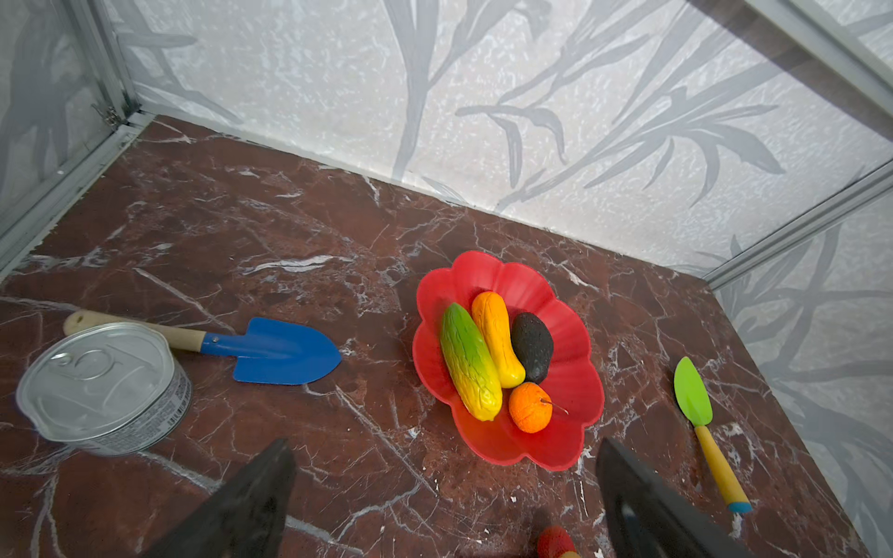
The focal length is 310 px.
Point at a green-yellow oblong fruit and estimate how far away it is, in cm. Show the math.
Location: (471, 368)
Edges: (449, 371), (489, 354)
Size in the image = √((489 − 449)² + (371 − 354)²) = 43 px
Real size ≈ 4.8 cm
Distance = focal length × real size / size in the image = 310 × 4.8 / 43 = 34.6 cm
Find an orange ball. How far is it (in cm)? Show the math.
Location: (530, 407)
Edges: (512, 419), (549, 395)
Size in the image = √((549 − 512)² + (419 − 395)²) = 44 px
Real size ≈ 4.8 cm
Distance = focal length × real size / size in the image = 310 × 4.8 / 44 = 33.8 cm
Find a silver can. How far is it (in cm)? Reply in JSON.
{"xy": [101, 386], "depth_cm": 21.3}
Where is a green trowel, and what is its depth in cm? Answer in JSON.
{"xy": [693, 395], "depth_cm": 50.9}
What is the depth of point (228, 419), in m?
0.276
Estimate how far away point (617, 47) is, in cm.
42.2
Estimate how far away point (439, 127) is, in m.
0.496
